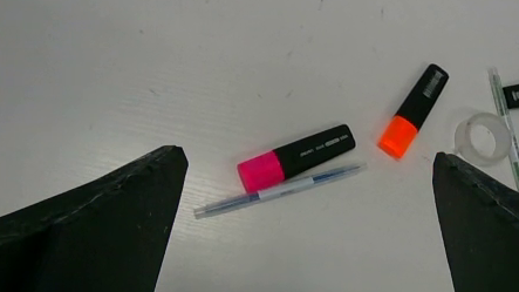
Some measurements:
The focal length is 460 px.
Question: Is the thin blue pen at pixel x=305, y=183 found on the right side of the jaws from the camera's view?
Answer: no

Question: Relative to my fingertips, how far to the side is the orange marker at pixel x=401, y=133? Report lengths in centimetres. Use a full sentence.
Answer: The sideways correction needed to align the end effector with the orange marker at pixel x=401, y=133 is 7.4 cm to the right.

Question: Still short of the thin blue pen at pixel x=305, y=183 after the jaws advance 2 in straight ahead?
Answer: yes

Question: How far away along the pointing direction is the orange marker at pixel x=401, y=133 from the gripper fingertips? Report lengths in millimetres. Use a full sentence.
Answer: To be level with the orange marker at pixel x=401, y=133, the gripper must still advance 168 mm.

